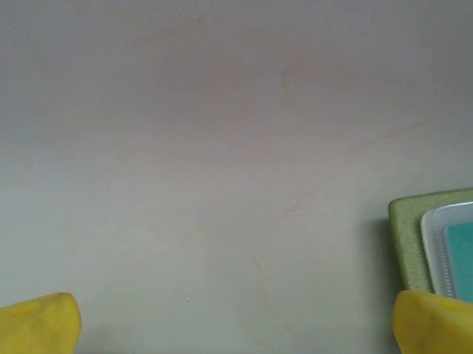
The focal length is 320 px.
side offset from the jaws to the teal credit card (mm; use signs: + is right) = 82
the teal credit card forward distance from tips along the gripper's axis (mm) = 24
